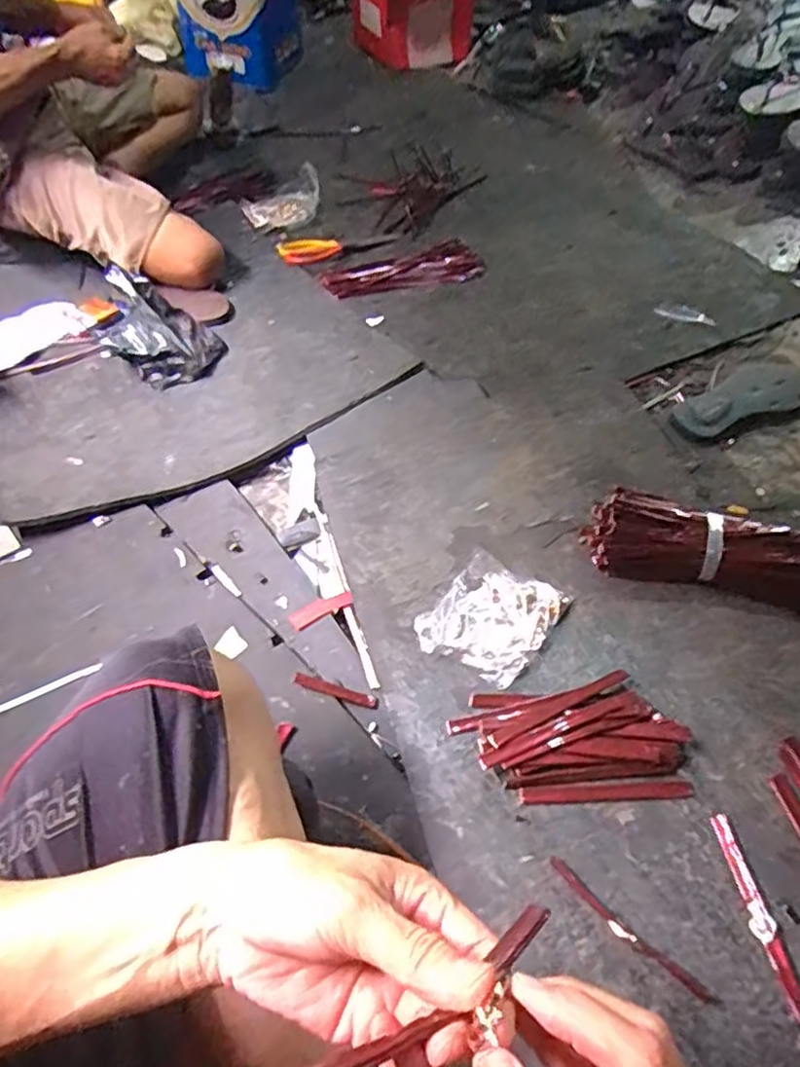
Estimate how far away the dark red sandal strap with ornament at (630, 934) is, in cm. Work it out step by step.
Edge pixels: (549, 861), (710, 1004)
Actual size parallel to the image plane ≈ 16.5 cm
Size in the image = √((710 - 549)² + (1004 - 861)²) = 215 px
Focal length ≈ 690 px
Distance from the camera = focal length · actual size / size in the image = 690 · 16.5 / 215 = 53.0 cm
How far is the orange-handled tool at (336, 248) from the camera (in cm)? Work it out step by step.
Edge pixels: (276, 245), (395, 241)
Actual size parallel to the image plane ≈ 22.7 cm
Size in the image = √((395 - 276)² + (245 - 241)²) = 119 px
Distance from the camera = focal length · actual size / size in the image = 690 · 22.7 / 119 = 131.6 cm
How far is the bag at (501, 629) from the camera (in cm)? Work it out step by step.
Edge pixels: (443, 594), (541, 649)
Actual size parallel to the image plane ≈ 11.6 cm
Size in the image = √((541 - 443)² + (649 - 594)²) = 112 px
Distance from the camera = focal length · actual size / size in the image = 690 · 11.6 / 112 = 71.5 cm
